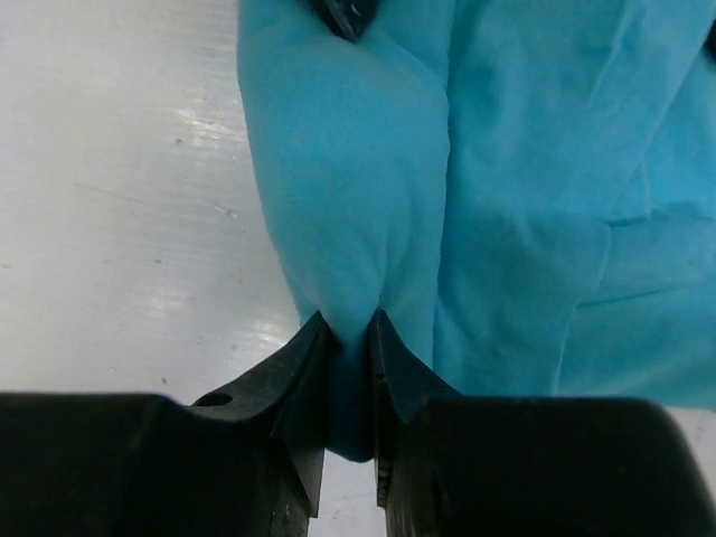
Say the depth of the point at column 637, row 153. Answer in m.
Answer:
0.16
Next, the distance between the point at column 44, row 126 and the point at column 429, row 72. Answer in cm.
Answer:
15
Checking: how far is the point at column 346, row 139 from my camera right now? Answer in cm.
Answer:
13
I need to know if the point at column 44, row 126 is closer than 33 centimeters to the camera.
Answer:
Yes.
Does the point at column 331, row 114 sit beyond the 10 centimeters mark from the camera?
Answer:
Yes.
